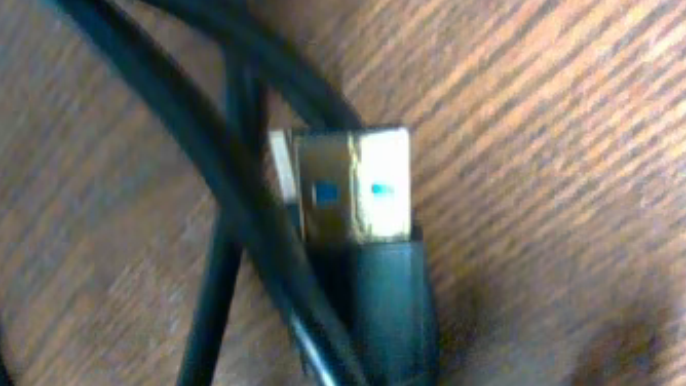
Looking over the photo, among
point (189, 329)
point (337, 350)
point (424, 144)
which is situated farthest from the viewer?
point (189, 329)

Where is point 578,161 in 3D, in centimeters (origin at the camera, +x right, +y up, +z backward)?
(3.1, 0.4, -9.1)

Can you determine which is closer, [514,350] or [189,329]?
[514,350]

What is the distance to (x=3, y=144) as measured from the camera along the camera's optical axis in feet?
0.437

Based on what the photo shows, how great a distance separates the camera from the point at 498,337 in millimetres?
100

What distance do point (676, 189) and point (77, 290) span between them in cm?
10.9

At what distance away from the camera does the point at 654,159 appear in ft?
0.286

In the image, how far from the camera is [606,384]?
0.095m

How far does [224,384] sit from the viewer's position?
122 millimetres

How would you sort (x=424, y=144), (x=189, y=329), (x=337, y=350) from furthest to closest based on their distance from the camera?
(x=189, y=329), (x=424, y=144), (x=337, y=350)

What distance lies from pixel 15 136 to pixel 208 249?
0.164 feet

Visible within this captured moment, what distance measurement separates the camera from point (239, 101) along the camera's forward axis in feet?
0.346

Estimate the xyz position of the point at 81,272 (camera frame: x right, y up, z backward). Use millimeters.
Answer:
(-54, -16, -131)

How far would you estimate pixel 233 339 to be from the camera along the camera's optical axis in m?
0.120

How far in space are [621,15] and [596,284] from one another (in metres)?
0.035

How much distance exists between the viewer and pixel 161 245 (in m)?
0.122

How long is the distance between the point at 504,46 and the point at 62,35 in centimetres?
8.0

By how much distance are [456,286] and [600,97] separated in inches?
1.30

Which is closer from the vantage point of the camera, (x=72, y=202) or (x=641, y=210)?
(x=641, y=210)

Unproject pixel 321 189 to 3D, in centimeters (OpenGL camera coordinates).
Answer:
(-0.3, 0.0, -8.1)

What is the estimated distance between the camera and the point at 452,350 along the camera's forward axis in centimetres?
10.3

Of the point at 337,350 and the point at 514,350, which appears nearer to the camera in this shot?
the point at 337,350
